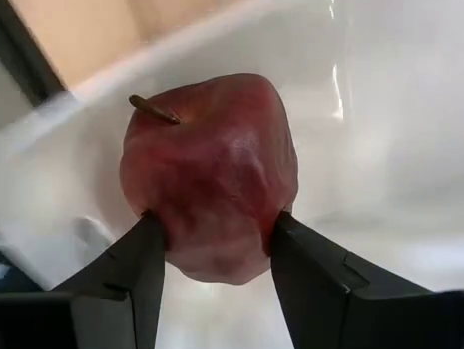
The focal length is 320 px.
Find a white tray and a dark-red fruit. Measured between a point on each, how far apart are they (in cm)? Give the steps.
White tray: pixel (415, 125), depth ≈ 15.2 cm
Dark-red fruit: pixel (210, 166), depth ≈ 9.2 cm
Difference across the image ≈ 10.3 cm
Depth difference = 15.2 - 9.2 = 6.0 cm
Distance = √(difference across the image² + depth difference²) = √(10.3² + 6.0²) = 11.9 cm
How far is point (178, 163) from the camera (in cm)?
9.4
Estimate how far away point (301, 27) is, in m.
0.13
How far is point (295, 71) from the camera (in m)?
0.14
